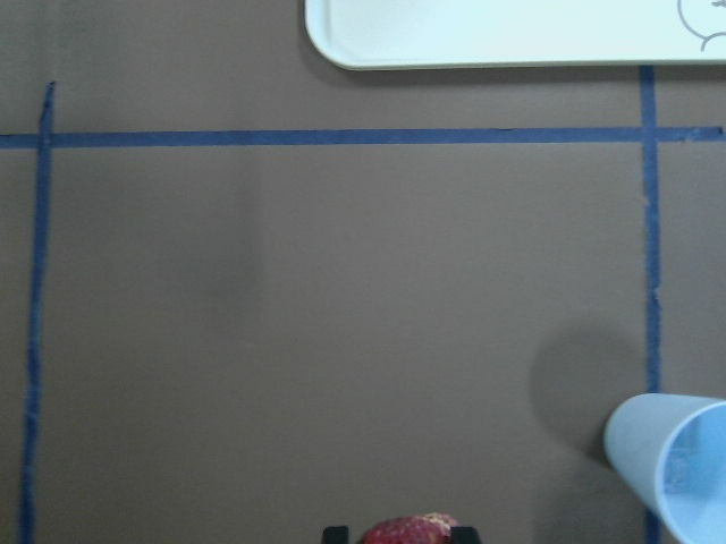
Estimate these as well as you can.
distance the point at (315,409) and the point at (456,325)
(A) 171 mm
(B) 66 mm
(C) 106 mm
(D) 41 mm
(C) 106 mm
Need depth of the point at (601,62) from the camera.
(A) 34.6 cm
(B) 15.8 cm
(A) 34.6 cm
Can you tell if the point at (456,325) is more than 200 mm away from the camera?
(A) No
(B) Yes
(B) Yes
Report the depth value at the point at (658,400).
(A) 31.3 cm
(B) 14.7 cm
(A) 31.3 cm
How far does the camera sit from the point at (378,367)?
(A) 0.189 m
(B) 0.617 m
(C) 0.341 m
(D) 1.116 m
(C) 0.341 m
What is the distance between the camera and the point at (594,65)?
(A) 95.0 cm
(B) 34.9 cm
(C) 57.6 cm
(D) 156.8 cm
(B) 34.9 cm
